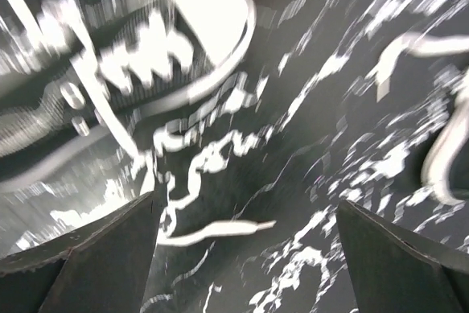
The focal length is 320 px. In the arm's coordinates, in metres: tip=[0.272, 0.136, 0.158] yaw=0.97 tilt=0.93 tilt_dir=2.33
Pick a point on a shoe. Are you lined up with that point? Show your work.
Shoe: at (463, 165)
Spot straight below the gripper: (204, 190)
Gap right in the image ≈ 0.261 m
Gap up in the image ≈ 0.022 m
Image right, in the arm's axes = (cos(yaw), sin(yaw)) = (cos(0.97), sin(0.97)) = (0.565, 0.825)
Image up, in the arm's axes = (-sin(yaw), cos(yaw)) = (-0.825, 0.565)
Move = gap right · image right + gap up · image up = 0.261 · (0.565, 0.825) + 0.022 · (-0.825, 0.565) = (0.129, 0.228) m
Target = tip + move = (0.272, 0.136) + (0.129, 0.228) = (0.401, 0.364) m
Distance to move = √(0.129² + 0.228²) = 0.262 m
Lined up (within 0.02 m)? 0.262 ≥ 0.02, so no
